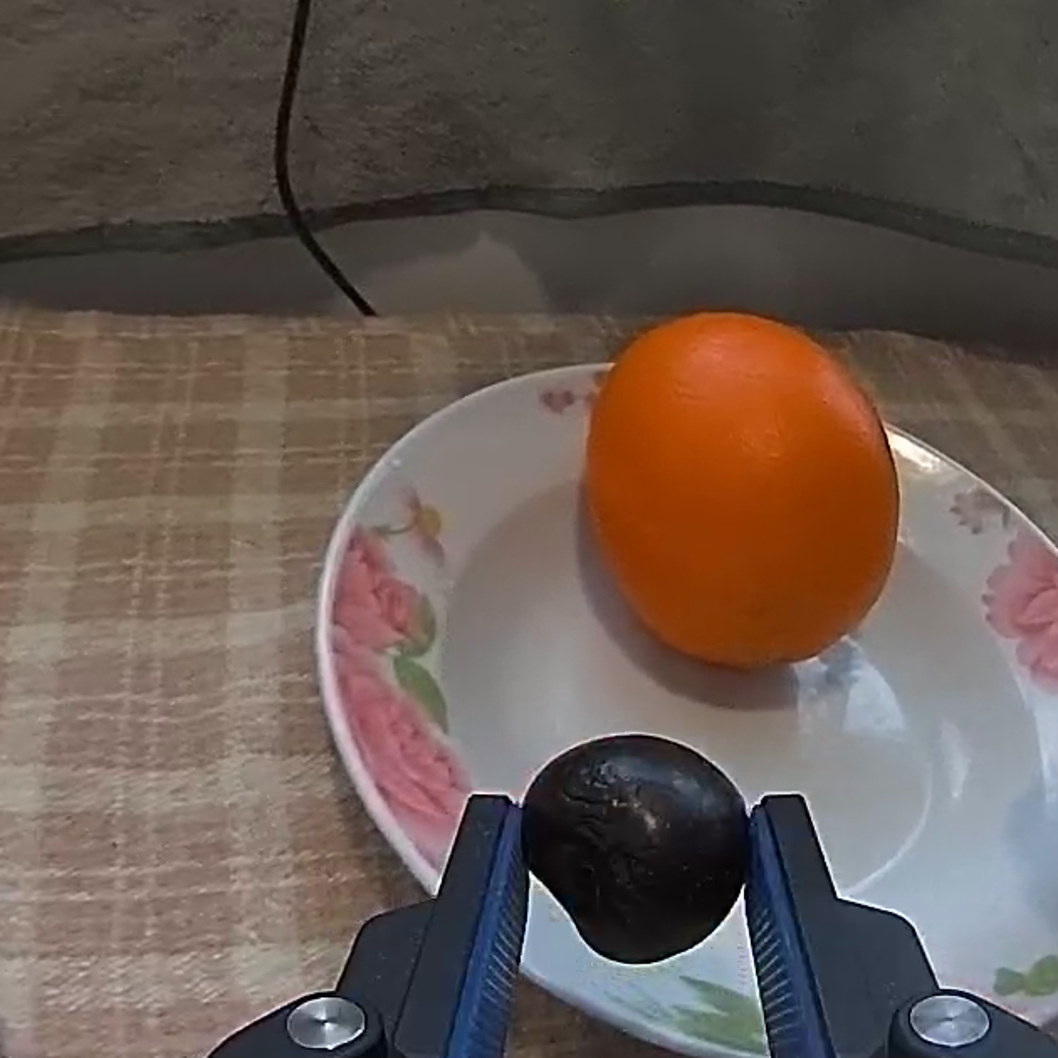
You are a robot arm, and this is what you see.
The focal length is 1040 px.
Is the dark round plum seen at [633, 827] or the large orange seen at [736, 464] the larger object in real life?
a: the dark round plum b: the large orange
b
Which horizontal direction in the frame leads the dark round plum to the white flowered plate seen at [474, 637]?
a: right b: left
b
The large orange seen at [736, 464] doesn't move. Which direction in the frame, up or down, does the white flowered plate seen at [474, 637] have to travel to reach it?
a: down b: up
b
Seen from the wrist camera, is moving the large orange seen at [736, 464] toward the white flowered plate seen at [474, 637] a move to the right or to the left?
a: left b: right
a
The dark round plum is staying where it is; to get the large orange seen at [736, 464] there, must it go farther from the camera or closer to it?
a: closer b: farther
a
If someone slid the white flowered plate seen at [474, 637] over to the dark round plum, would it travel up or down in the frame?
a: up b: down
b
